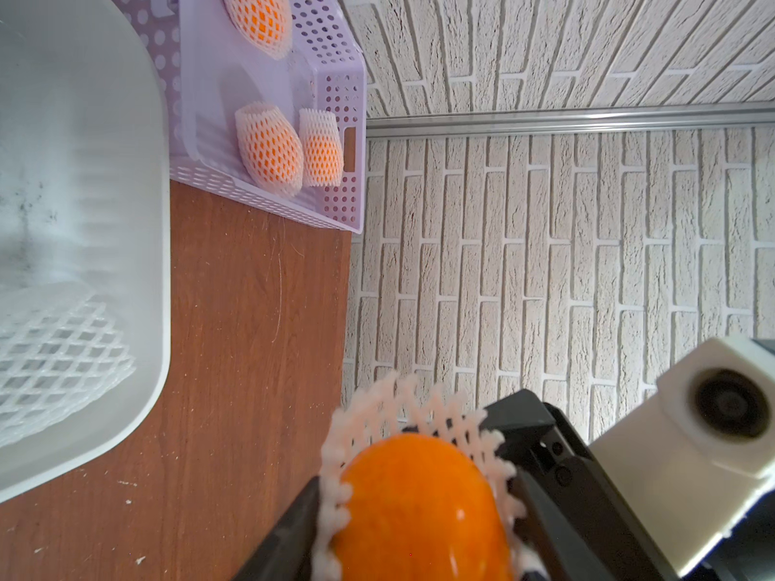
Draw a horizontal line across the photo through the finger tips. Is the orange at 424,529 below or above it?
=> In the photo, the orange at 424,529 is below the finger tips.
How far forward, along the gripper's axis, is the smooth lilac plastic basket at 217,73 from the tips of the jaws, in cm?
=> 33.1 cm more.
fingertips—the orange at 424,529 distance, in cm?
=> It's 1.9 cm.
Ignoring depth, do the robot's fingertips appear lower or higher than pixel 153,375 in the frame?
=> In the frame, the robot's fingertips appear lower than pixel 153,375.
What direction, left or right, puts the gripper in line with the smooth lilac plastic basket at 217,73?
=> Pretty sure it's left.
